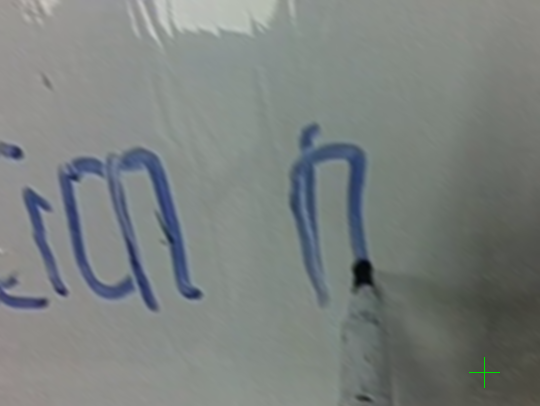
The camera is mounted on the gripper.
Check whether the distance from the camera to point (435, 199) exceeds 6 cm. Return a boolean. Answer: True
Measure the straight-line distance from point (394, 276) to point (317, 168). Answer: I'd say 2.5 cm.
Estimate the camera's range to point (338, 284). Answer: About 13.4 cm.
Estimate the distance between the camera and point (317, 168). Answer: 12.4 cm.
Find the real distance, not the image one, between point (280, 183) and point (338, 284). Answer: ~2.3 cm
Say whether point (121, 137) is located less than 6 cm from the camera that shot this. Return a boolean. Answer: False
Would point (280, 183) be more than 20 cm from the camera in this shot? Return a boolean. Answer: False
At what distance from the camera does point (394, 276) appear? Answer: It's 13.1 cm away.
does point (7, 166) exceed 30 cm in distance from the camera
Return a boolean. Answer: False
